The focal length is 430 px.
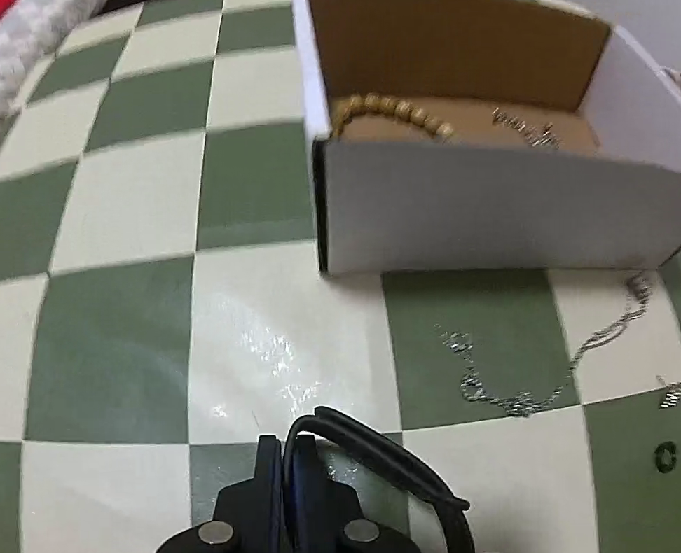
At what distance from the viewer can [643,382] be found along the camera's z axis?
0.503ft

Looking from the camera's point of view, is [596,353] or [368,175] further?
[596,353]

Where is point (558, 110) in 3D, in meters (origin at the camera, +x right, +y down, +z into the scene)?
(0.140, -0.108, 0.234)

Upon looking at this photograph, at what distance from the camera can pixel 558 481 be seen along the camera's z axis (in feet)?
0.438

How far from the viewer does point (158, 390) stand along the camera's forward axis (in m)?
0.146

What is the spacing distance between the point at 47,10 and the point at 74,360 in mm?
486

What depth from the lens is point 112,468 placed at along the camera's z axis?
0.130 metres

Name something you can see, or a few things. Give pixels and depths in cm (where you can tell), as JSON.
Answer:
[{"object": "black band", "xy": [377, 463]}, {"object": "thin silver necklace", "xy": [520, 404]}, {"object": "checkered table", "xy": [111, 350], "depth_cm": 15.3}, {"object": "white cardboard box", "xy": [511, 210], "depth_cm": 14.2}, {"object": "small silver chain", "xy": [532, 129]}, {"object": "wooden bead bracelet", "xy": [391, 113]}]

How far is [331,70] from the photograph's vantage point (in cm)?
21.3

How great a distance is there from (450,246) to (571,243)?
0.055 meters

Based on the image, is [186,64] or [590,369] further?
[186,64]

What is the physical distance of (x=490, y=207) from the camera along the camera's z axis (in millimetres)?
140

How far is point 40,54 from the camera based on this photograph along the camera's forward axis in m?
0.335

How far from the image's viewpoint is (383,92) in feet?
0.746

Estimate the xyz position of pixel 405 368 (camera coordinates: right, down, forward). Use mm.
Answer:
(24, 33, 154)

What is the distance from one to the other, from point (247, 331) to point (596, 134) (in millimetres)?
228

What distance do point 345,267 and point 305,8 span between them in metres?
0.110

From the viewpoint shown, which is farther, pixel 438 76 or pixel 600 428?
pixel 438 76
